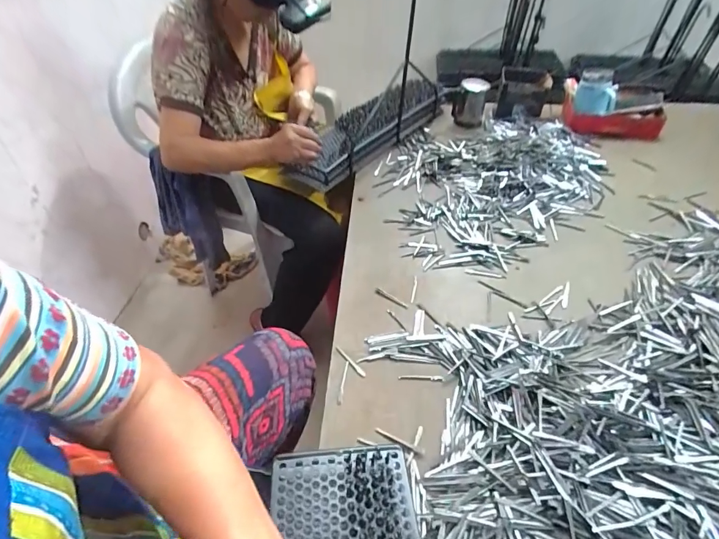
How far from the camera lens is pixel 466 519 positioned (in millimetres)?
436

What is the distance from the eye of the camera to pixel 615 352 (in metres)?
0.621

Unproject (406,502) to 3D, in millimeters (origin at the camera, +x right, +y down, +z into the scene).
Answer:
(48, 238, 409)

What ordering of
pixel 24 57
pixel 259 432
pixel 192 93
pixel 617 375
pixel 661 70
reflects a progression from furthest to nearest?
1. pixel 661 70
2. pixel 24 57
3. pixel 192 93
4. pixel 617 375
5. pixel 259 432

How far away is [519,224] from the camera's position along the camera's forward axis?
2.810ft

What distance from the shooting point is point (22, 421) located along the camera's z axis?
234 millimetres

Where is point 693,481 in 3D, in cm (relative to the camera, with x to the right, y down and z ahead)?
(39.2, 24.9, 46.9)

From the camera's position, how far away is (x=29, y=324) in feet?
0.778

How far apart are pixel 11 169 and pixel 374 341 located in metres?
0.940

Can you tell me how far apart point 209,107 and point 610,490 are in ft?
3.091

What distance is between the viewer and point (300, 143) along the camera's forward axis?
2.567 feet

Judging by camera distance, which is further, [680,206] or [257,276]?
[257,276]

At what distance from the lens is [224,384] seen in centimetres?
52.1

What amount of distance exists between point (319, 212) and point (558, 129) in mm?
728

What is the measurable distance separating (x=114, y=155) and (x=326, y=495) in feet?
3.918

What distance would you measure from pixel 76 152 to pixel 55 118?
0.308 feet

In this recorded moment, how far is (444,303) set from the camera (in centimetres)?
69.5

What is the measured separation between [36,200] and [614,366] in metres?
1.278

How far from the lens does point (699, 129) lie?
990mm

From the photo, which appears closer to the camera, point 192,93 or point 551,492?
point 551,492

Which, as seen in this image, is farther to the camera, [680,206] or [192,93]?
[680,206]

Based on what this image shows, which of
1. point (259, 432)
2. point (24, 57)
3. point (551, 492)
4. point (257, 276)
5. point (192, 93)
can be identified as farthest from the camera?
point (257, 276)

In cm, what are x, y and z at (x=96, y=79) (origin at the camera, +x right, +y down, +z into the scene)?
(-64.6, -46.7, 98.2)
